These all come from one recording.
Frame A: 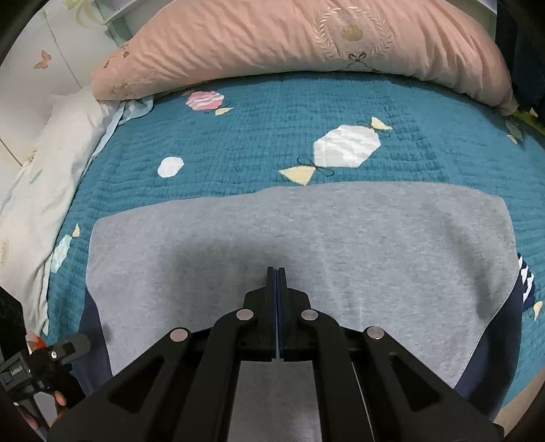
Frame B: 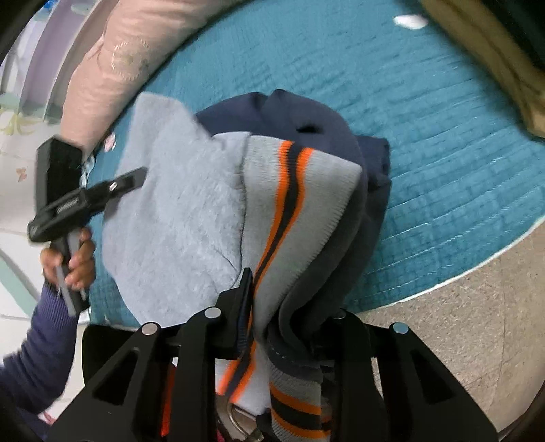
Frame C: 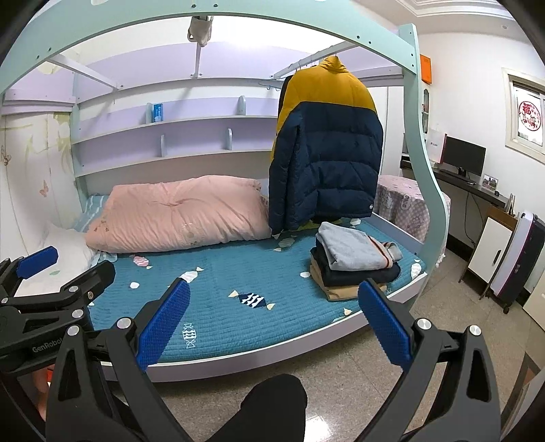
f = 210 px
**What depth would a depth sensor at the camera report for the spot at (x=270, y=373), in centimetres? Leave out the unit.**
81.6

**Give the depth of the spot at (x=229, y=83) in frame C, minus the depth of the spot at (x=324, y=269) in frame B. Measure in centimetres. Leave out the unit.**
115.2

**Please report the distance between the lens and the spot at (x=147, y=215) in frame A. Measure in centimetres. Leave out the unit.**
19.0

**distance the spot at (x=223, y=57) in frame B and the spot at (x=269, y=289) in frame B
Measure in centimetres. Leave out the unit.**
38.0

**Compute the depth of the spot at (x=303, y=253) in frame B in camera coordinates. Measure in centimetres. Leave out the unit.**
9.2

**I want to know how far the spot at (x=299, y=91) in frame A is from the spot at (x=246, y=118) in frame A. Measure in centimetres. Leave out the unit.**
10.9

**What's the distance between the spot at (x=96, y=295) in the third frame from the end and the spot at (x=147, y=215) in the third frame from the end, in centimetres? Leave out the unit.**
11.1

